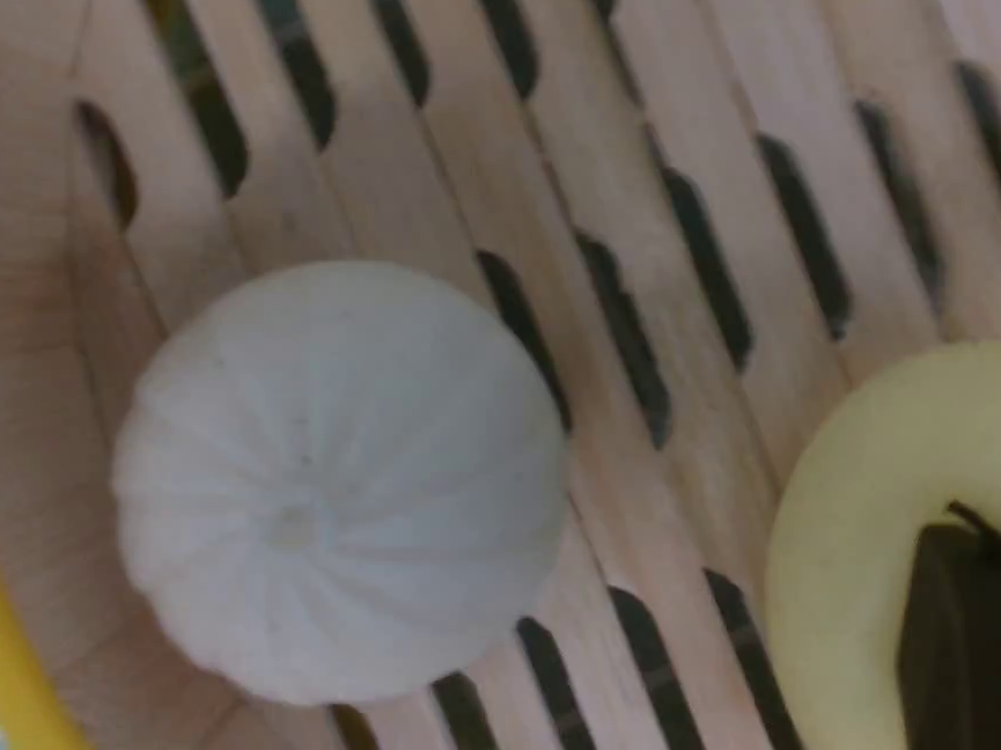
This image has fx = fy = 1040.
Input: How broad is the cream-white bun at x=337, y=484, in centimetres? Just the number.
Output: 5.0
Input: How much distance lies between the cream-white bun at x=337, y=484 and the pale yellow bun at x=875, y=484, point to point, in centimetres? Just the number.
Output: 5.7
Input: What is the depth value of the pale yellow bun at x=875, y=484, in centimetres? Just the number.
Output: 11.2
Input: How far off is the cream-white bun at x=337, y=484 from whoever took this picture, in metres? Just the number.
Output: 0.110
